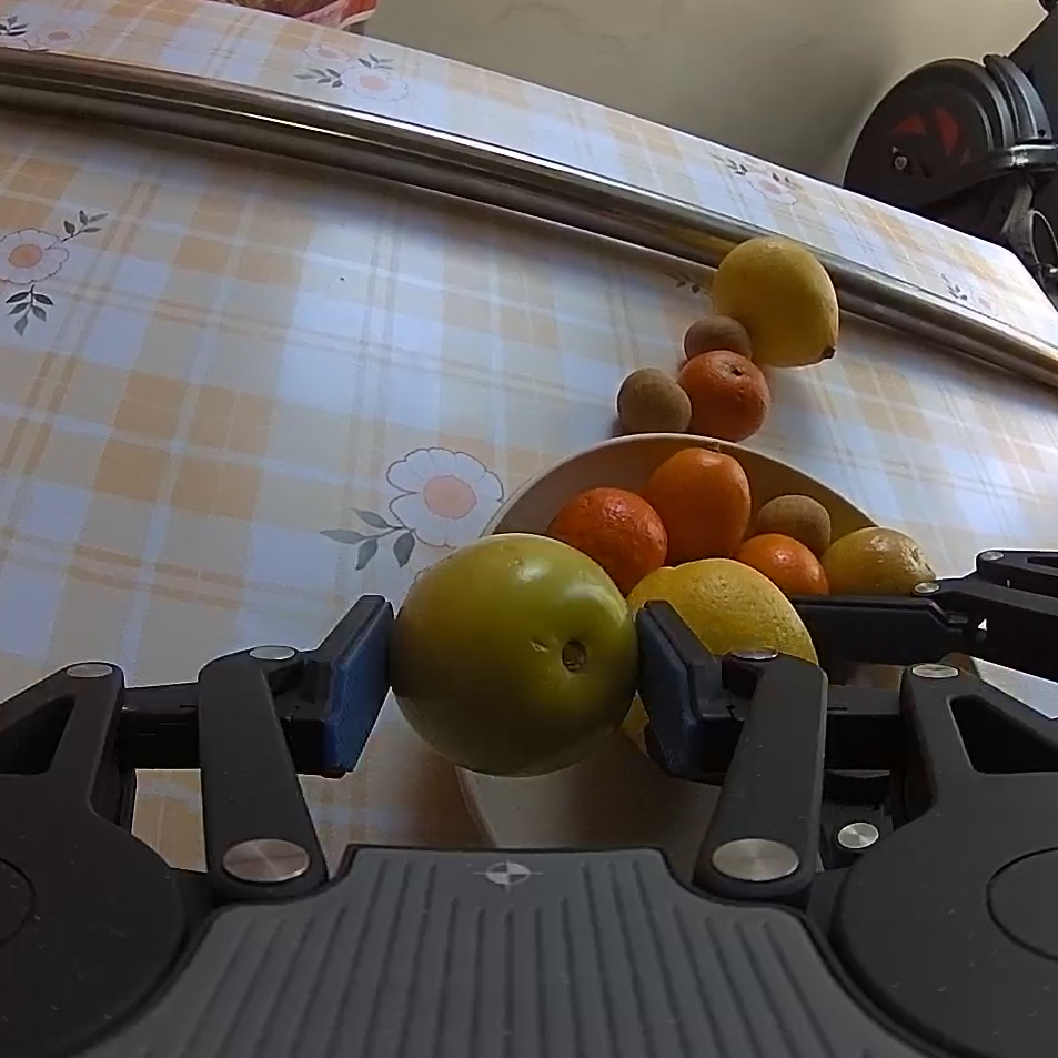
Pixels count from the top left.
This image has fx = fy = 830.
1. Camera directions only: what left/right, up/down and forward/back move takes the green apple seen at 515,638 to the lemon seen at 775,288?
11.5 cm to the right, 9.2 cm up, 21.8 cm forward
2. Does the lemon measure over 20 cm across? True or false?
false
